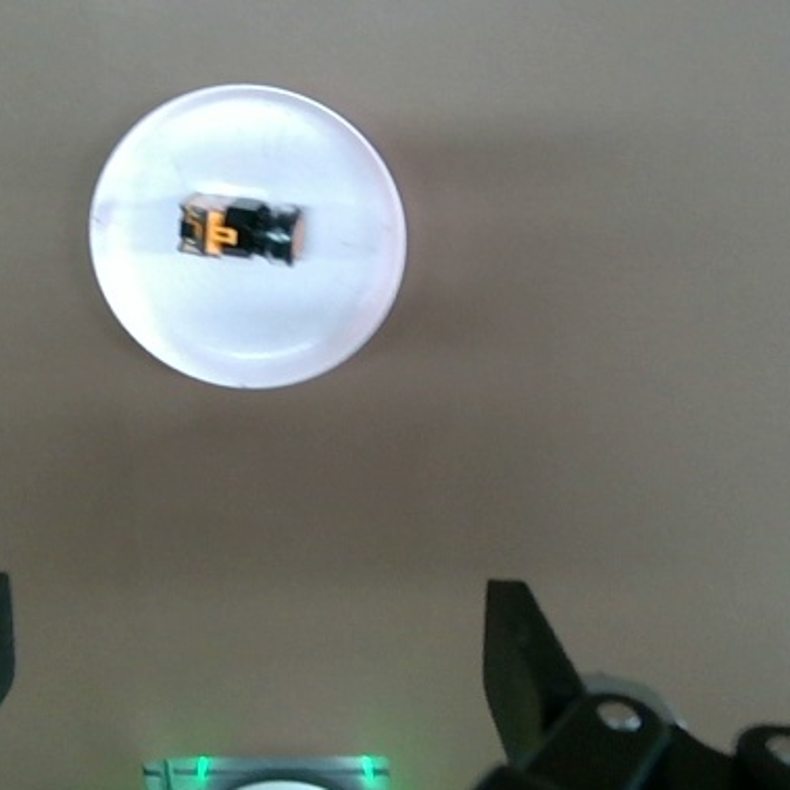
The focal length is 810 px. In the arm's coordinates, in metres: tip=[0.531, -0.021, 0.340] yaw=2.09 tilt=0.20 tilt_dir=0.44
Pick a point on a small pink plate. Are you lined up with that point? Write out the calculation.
Small pink plate: at (326, 324)
Spot straight below the gripper: (293, 241)
Error right in the image ≈ 0.020 m
Error up in the image ≈ -0.062 m
Image right, in the arm's axes = (cos(yaw), sin(yaw)) = (cos(2.09), sin(2.09)) = (-0.496, 0.868)
Image up, in the arm's axes = (-sin(yaw), cos(yaw)) = (-0.868, -0.496)
Move = error right × image right + error up × image up = 0.020 × (-0.496, 0.868) + (-0.062) × (-0.868, -0.496) = (0.044, 0.048) m
Target = tip + move = (0.531, -0.021) + (0.044, 0.048) = (0.575, 0.027) m
Length of the move = √(0.044² + 0.048²) = 0.065 m
Lined up (within 0.02 m)? 0.065 ≥ 0.02, so no
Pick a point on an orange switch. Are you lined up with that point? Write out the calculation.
Orange switch: at (240, 230)
Spot straight below the gripper: (293, 241)
Error right in the image ≈ -0.029 m
Error up in the image ≈ 0.006 m
Image right, in the arm's axes = (cos(yaw), sin(yaw)) = (cos(2.09), sin(2.09)) = (-0.496, 0.868)
Image up, in the arm's axes = (-sin(yaw), cos(yaw)) = (-0.868, -0.496)
Move = error right × image right + error up × image up = -0.029 × (-0.496, 0.868) + 0.006 × (-0.868, -0.496) = (0.009, -0.028) m
Target = tip + move = (0.531, -0.021) + (0.009, -0.028) = (0.540, -0.049) m
Length of the move = √(0.009² + (-0.028)²) = 0.029 m
Lined up (within 0.02 m)? 0.029 ≥ 0.02, so no
